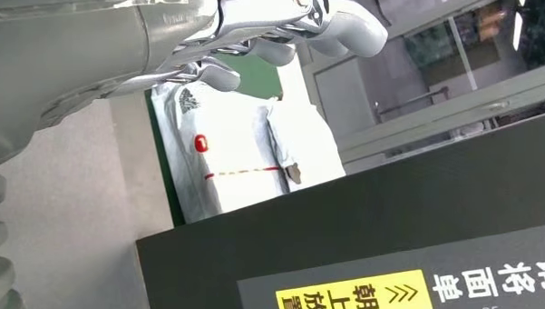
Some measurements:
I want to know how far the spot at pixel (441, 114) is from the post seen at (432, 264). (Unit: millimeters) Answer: Best guess: 2241 millimeters.
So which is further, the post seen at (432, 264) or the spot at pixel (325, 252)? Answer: The spot at pixel (325, 252).
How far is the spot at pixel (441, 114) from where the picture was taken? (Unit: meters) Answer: Its depth is about 2.229 meters.
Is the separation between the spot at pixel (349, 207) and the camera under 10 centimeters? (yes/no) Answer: No.
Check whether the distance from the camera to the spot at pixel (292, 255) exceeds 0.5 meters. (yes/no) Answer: No.
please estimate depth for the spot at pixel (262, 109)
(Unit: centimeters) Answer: Somewhere near 47.2 centimeters.
